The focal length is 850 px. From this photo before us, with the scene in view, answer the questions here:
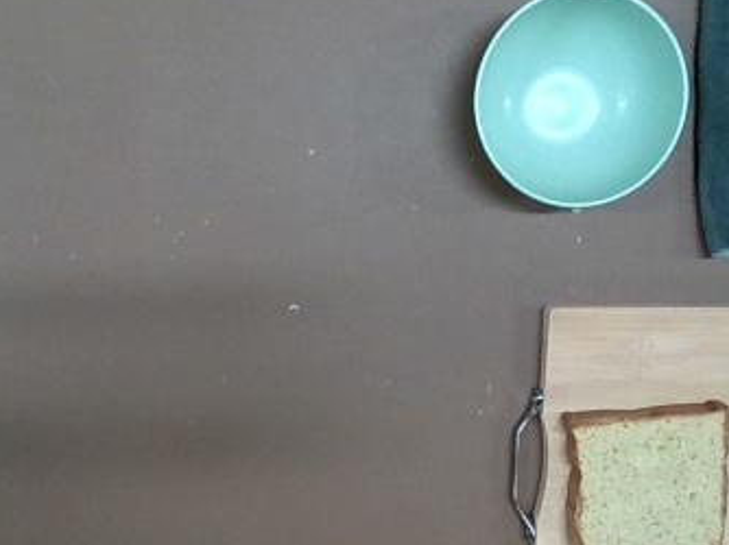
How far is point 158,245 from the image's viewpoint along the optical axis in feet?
1.939

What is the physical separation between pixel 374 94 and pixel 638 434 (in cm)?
29.7

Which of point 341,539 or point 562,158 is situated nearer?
point 562,158

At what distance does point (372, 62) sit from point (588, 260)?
0.665 feet

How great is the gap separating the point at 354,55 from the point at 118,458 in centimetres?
33.2

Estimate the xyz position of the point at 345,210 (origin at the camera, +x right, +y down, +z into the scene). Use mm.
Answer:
(-13, -42, 593)

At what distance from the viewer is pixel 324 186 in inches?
23.24

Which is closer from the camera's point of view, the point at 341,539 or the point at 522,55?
the point at 522,55

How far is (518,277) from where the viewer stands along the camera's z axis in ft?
1.977

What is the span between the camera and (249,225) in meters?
0.591

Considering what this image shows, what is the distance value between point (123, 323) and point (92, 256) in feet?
0.170

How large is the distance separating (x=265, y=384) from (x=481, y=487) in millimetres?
177

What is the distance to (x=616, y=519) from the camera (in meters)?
0.594

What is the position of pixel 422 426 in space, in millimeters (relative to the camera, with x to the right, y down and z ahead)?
(42, 113, 611)

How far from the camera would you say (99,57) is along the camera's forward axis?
0.577 m

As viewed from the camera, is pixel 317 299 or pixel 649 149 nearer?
pixel 649 149

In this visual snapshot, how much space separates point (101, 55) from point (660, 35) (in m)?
0.360

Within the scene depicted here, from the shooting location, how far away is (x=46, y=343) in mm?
595

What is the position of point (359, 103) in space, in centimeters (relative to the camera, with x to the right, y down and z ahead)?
(-0.4, -11.3, 58.6)

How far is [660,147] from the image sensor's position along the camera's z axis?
0.552 metres

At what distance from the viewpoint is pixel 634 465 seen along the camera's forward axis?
590 mm
